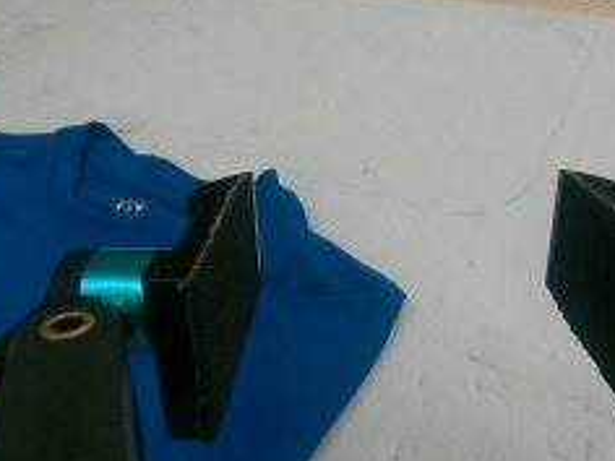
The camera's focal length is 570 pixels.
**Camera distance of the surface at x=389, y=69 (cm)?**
About 33.7 cm from the camera.

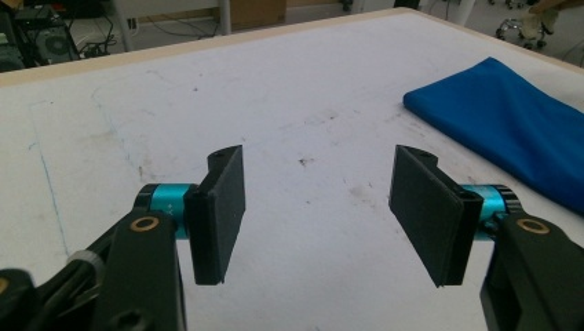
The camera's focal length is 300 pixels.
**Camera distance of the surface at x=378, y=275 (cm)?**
About 18.4 cm from the camera.

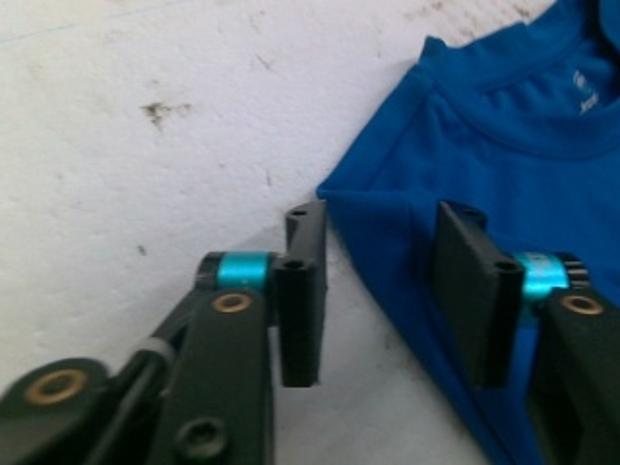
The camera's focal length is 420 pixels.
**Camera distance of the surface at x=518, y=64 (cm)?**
About 16.8 cm from the camera.

